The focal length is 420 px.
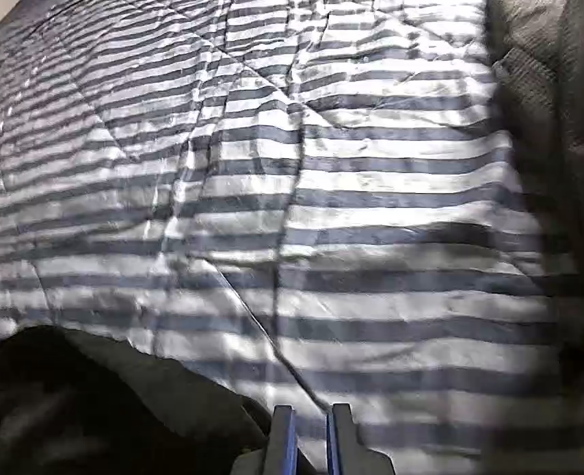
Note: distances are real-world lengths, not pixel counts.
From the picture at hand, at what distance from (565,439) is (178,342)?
17.4 cm

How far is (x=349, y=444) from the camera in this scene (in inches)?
3.54

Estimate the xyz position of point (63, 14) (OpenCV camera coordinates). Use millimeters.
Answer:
(-346, -359, 521)

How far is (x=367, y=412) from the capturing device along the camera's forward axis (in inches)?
6.03

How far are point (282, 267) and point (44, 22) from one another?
64.6cm

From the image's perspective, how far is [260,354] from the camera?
176mm

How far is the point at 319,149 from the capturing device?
0.725 ft

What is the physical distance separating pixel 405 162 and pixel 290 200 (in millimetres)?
59

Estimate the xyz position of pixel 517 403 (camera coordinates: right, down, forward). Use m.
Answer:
(0.087, 0.061, 0.138)

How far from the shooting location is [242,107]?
25.6 cm

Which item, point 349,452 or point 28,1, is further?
point 28,1

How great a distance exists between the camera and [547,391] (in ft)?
0.45

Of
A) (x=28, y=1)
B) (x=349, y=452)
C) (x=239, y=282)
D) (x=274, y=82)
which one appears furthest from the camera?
(x=28, y=1)

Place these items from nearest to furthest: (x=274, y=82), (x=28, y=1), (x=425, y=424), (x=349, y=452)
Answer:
(x=349, y=452) < (x=425, y=424) < (x=274, y=82) < (x=28, y=1)

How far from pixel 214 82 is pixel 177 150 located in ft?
0.21

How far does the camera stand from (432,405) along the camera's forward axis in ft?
0.48

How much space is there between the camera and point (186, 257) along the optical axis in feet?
0.69

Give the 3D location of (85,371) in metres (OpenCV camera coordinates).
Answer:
(-0.089, 0.053, 0.159)

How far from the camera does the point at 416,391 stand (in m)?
0.15

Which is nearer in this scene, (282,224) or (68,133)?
(282,224)

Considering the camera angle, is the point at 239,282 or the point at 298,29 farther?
the point at 298,29

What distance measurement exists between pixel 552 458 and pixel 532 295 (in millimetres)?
68

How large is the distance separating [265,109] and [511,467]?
22.5cm
